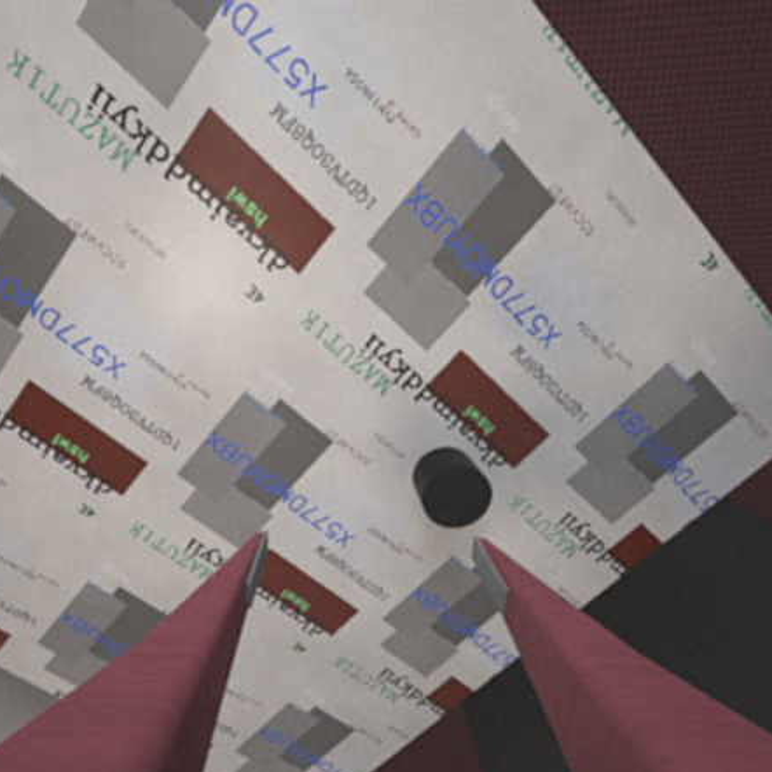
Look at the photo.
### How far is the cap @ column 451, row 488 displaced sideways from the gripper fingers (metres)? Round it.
right 0.05m

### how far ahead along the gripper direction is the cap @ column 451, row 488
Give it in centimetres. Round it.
approximately 11cm

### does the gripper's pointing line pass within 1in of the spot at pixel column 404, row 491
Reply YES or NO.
NO

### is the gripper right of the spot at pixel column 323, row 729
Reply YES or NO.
YES

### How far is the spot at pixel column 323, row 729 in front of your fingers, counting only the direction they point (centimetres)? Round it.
approximately 15cm

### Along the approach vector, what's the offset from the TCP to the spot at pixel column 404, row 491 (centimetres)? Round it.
approximately 14cm

